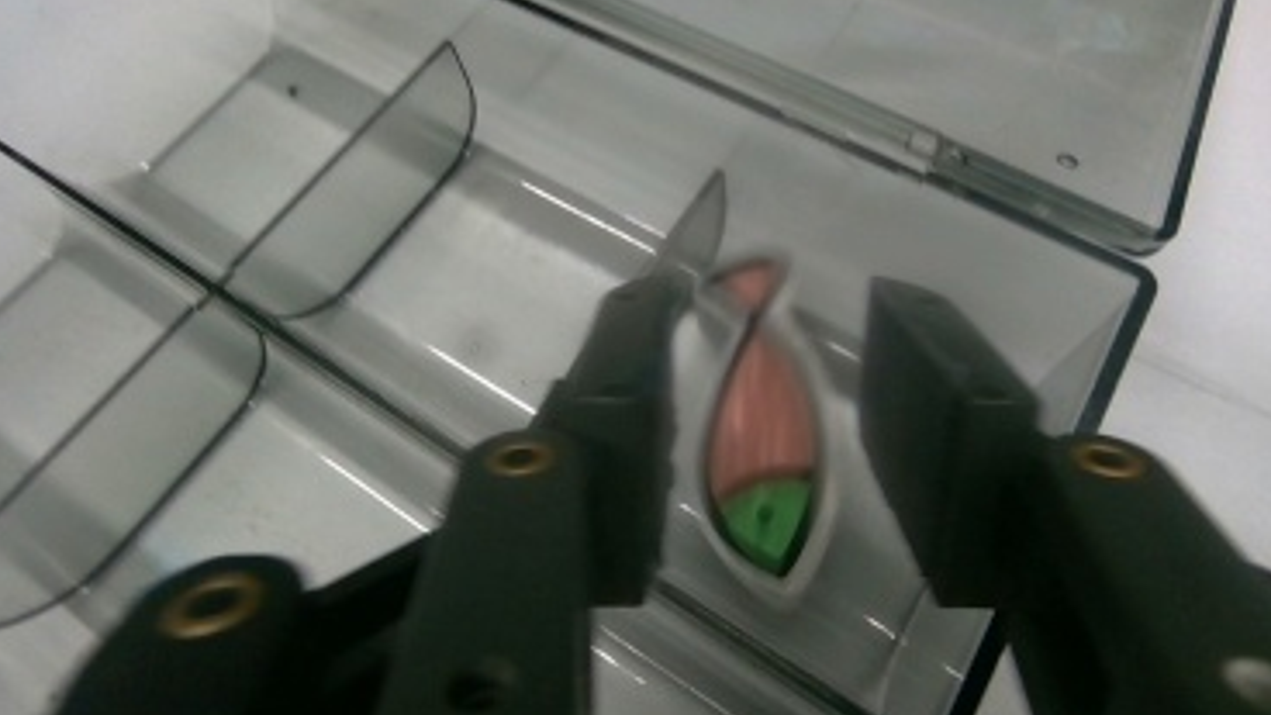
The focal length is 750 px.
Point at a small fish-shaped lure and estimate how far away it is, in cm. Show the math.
Location: (765, 423)
Endpoints: (713, 417), (813, 417)
Size in the image = 813 − 713 = 100 px
Physical size ≈ 1.3 cm
Distance = focal length × physical size / size in the image = 750 × 1.3 / 100 = 9.8 cm
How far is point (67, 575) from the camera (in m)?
0.13
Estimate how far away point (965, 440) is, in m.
0.07
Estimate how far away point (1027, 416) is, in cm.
7.1
